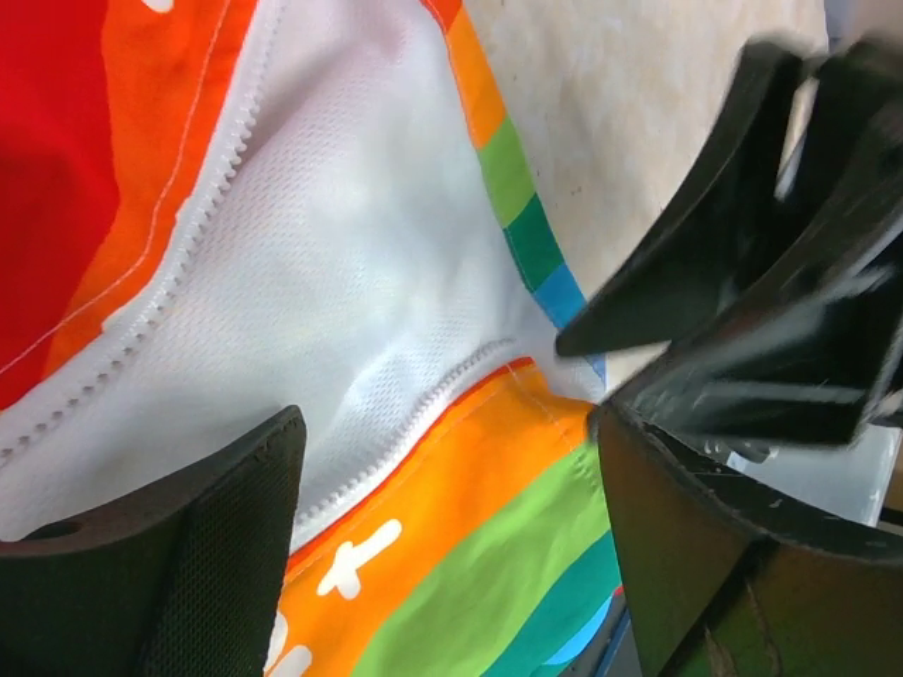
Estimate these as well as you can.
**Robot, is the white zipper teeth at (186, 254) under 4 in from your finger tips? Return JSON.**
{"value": true}

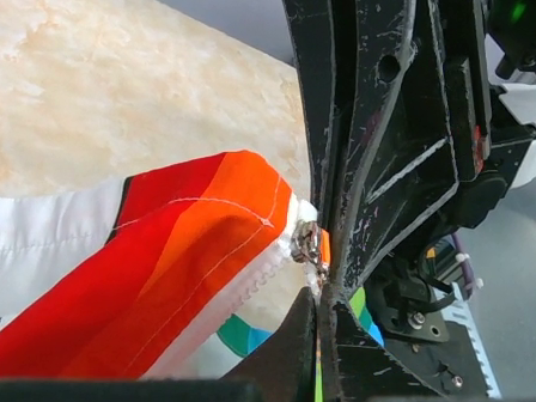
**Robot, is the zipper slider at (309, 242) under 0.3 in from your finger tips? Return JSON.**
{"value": false}

